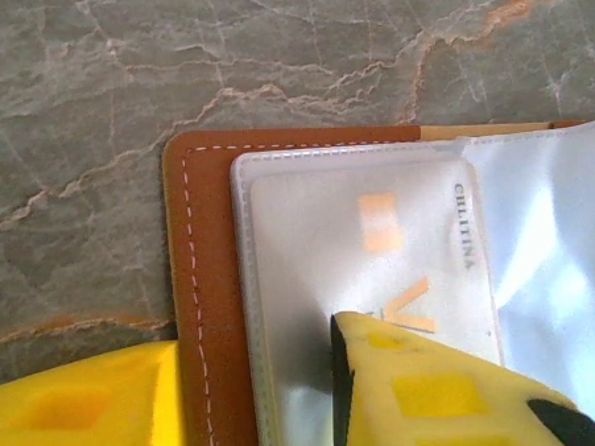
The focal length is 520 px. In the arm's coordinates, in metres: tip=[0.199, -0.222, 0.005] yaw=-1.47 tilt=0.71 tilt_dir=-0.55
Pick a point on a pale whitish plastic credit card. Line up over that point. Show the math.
Pale whitish plastic credit card: at (364, 244)
Spot straight below the gripper: (258, 345)
Error right in the image ≈ 0.021 m
Error up in the image ≈ 0.017 m
Image right, in the arm's axes = (cos(yaw), sin(yaw)) = (cos(-1.47), sin(-1.47)) = (0.101, -0.995)
Image up, in the arm's axes = (-sin(yaw), cos(yaw)) = (0.995, 0.101)
Move = error right * image right + error up * image up = 0.021 * (0.101, -0.995) + 0.017 * (0.995, 0.101) = (0.019, -0.019) m
Target = tip + move = (0.199, -0.222) + (0.019, -0.019) = (0.218, -0.241) m
Length of the move = sqrt(0.019^2 + (-0.019)^2) = 0.027 m
Lined up before moving (within 0.02 m)? 0.027 >= 0.02, so no
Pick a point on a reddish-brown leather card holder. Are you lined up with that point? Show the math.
Reddish-brown leather card holder: at (199, 269)
Spot straight below the gripper: (258, 345)
Error right in the image ≈ -0.012 m
Error up in the image ≈ 0.014 m
Image right, in the arm's axes = (cos(yaw), sin(yaw)) = (cos(-1.47), sin(-1.47)) = (0.101, -0.995)
Image up, in the arm's axes = (-sin(yaw), cos(yaw)) = (0.995, 0.101)
Move = error right * image right + error up * image up = -0.012 * (0.101, -0.995) + 0.014 * (0.995, 0.101) = (0.013, 0.013) m
Target = tip + move = (0.199, -0.222) + (0.013, 0.013) = (0.212, -0.209) m
Length of the move = sqrt(0.013^2 + 0.013^2) = 0.018 m
Lined up (within 0.02 m)? 0.018 < 0.02, so yes
